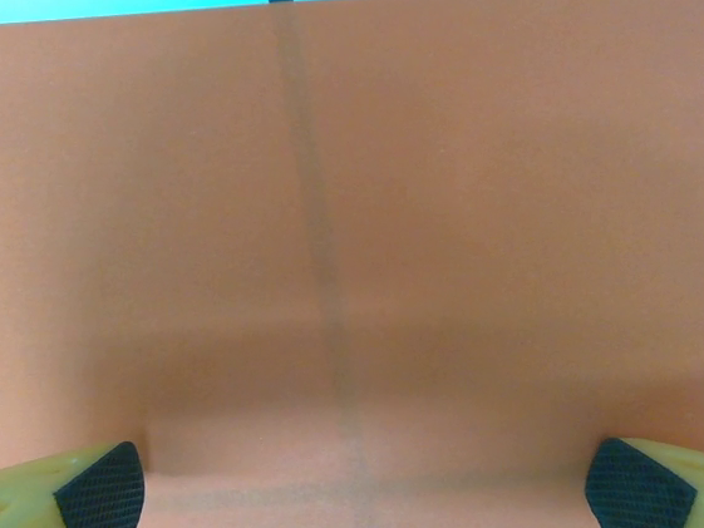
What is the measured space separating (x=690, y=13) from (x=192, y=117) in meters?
0.080

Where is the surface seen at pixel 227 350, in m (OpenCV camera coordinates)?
(-0.023, 0.016, 0.092)

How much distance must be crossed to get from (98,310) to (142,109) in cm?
3.8

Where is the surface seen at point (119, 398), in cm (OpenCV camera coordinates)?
(-4.5, 2.6, 9.6)

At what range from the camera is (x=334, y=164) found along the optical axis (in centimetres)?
8.5

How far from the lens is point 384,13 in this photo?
0.080 meters

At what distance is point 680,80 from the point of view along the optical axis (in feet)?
0.254

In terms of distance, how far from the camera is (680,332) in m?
0.084

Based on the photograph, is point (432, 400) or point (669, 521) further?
point (432, 400)

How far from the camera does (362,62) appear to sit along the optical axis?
81 mm

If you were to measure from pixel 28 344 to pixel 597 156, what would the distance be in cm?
10.9

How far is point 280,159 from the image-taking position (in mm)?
85

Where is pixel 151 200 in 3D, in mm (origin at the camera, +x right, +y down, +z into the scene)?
(-36, -11, 88)

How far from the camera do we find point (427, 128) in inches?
3.23

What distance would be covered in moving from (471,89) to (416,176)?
0.053 feet

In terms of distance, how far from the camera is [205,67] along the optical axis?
8.4cm

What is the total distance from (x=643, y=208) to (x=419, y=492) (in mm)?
65

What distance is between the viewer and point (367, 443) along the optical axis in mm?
93
